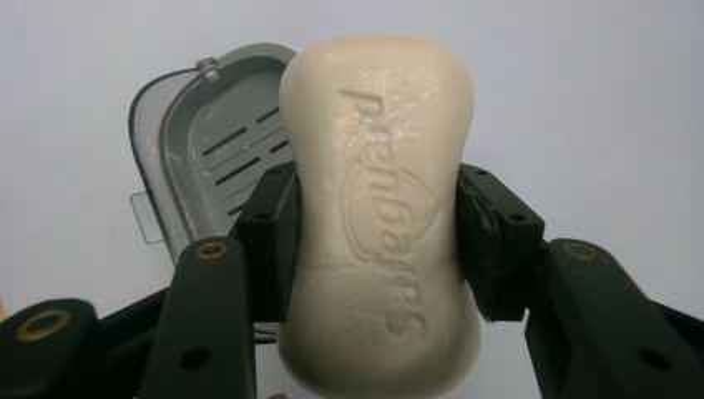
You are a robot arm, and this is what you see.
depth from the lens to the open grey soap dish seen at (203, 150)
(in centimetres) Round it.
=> approximately 17 centimetres
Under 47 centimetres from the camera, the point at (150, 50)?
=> yes
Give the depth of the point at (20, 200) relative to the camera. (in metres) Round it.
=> approximately 0.19 metres
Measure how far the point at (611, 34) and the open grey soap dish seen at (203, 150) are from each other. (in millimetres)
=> approximately 252 millimetres
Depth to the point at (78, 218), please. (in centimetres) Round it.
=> approximately 19 centimetres
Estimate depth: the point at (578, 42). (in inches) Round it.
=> approximately 9 inches
